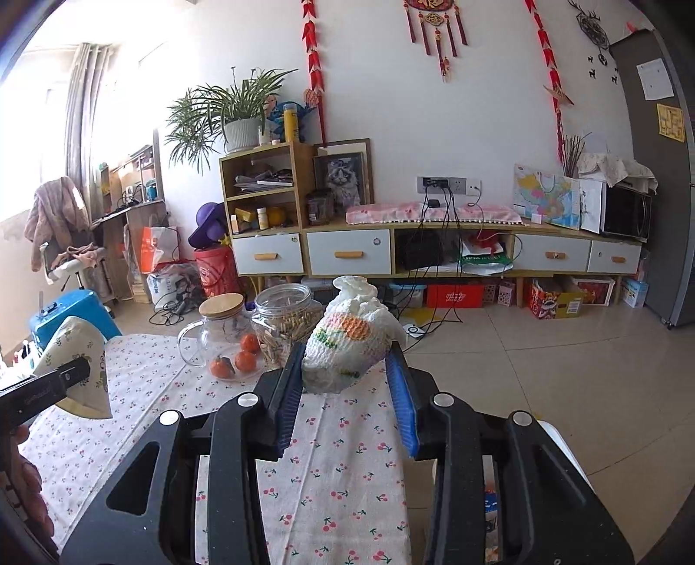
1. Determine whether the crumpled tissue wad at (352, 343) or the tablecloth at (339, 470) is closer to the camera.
The crumpled tissue wad
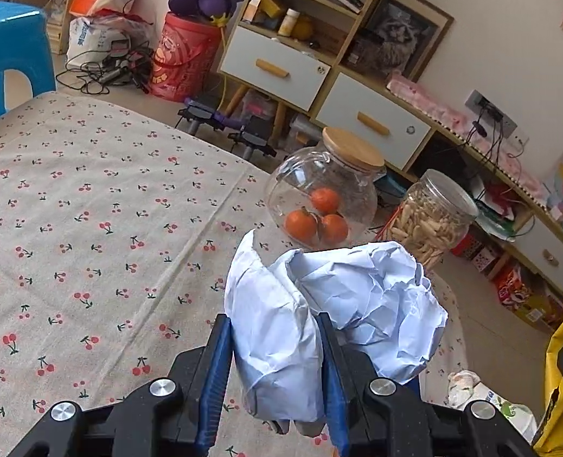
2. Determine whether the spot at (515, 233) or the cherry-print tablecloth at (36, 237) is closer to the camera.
The cherry-print tablecloth at (36, 237)
